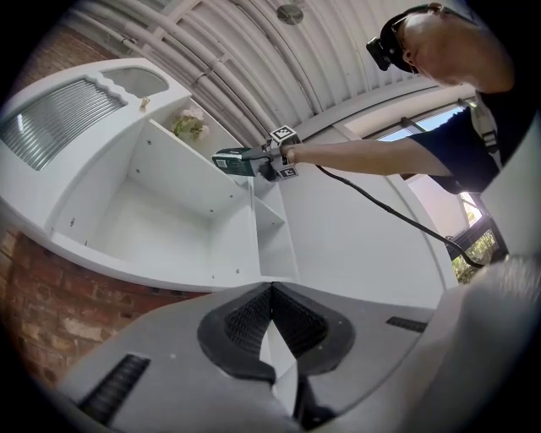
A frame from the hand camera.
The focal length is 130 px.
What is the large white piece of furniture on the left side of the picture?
A white cabinet

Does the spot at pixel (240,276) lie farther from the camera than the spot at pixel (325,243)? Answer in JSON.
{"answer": false}

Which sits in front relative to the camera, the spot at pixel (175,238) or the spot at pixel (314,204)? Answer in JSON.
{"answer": "spot at pixel (175,238)"}

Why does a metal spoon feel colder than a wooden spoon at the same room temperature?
Metal conducts heat away from the hand faster than wood does.

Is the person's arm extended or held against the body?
The person's arm is extended.

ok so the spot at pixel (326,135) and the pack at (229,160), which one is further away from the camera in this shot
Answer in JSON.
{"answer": "spot at pixel (326,135)"}

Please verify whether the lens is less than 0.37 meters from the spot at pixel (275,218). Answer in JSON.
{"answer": false}

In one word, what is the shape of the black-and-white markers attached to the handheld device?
Square

